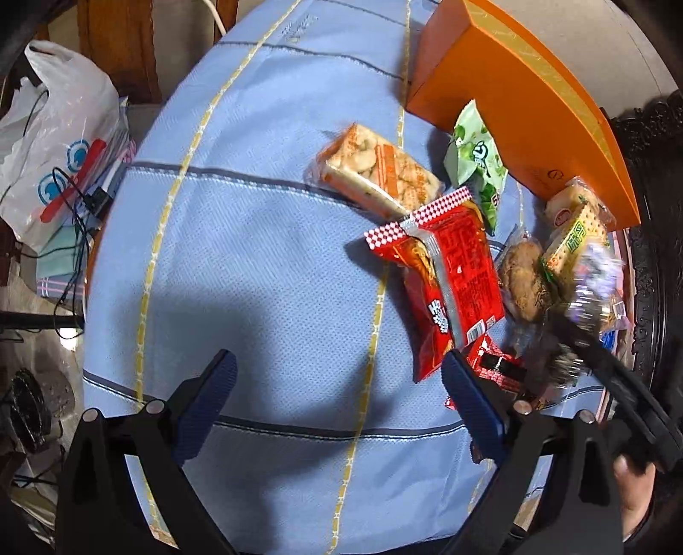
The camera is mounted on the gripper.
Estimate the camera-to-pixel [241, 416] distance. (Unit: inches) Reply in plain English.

Roughly 6 inches.

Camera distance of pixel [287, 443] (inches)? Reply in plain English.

It's 6 inches away.

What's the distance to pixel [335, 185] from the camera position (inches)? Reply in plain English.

It's about 6 inches away.

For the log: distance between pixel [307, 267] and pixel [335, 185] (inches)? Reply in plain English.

About 2 inches.

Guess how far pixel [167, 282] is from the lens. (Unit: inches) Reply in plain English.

It's roughly 6 inches from the lens.

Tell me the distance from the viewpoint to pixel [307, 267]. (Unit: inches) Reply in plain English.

Looks like 6 inches.

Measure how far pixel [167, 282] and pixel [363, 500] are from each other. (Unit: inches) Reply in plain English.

Best guess: 9 inches.

